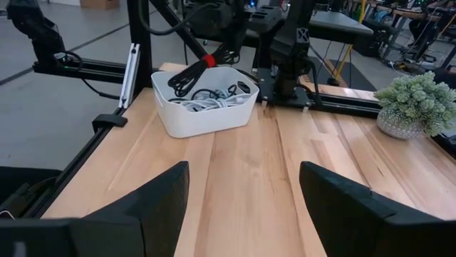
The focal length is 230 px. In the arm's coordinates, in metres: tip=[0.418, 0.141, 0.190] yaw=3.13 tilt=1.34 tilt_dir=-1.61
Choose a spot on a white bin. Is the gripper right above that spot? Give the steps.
White bin: pixel (206, 107)
Where the gripper would land: below the image
Offset right in the image ≈ -0.032 m
Offset up in the image ≈ 0.312 m
Image right, in the arm's axes = (cos(yaw), sin(yaw)) = (cos(3.13), sin(3.13)) = (-1.000, 0.012)
Image up, in the arm's axes = (-sin(yaw), cos(yaw)) = (-0.012, -1.000)
Move = offset right × image right + offset up × image up = -0.032 × (-1.000, 0.012) + 0.312 × (-0.012, -1.000) = (0.028, -0.312) m
Target = tip + move = (0.418, 0.141) + (0.028, -0.312) = (0.446, -0.171) m
Length of the move = √(0.028² + (-0.312)²) = 0.313 m
Lined up (within 0.02 m)? 0.313 ≥ 0.02, so no
